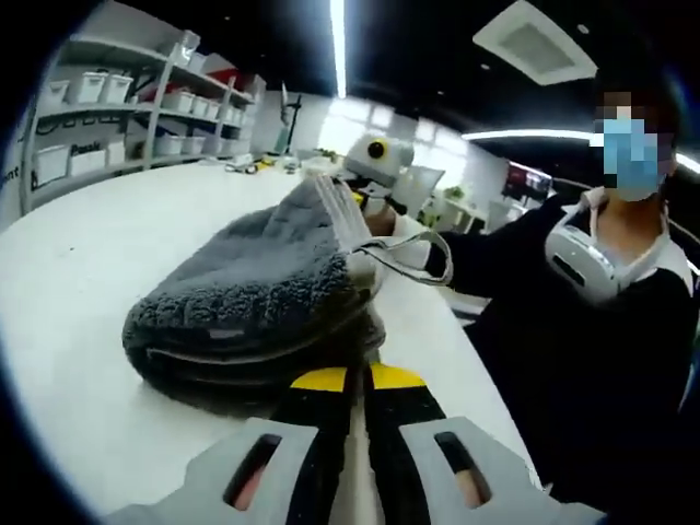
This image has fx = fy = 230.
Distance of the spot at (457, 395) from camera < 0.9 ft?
yes
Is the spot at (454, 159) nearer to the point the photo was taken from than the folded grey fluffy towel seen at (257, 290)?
no
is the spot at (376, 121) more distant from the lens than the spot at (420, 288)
yes
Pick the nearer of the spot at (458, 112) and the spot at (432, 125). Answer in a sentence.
Looking at the spot at (458, 112) and the spot at (432, 125), the camera sits closer to the spot at (458, 112).
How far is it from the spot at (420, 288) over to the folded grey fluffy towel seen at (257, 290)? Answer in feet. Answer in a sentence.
The distance of the spot at (420, 288) from the folded grey fluffy towel seen at (257, 290) is about 0.9 ft.
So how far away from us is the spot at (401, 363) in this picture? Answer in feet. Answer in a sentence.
Seen from the camera, the spot at (401, 363) lies at a depth of 0.6 ft.
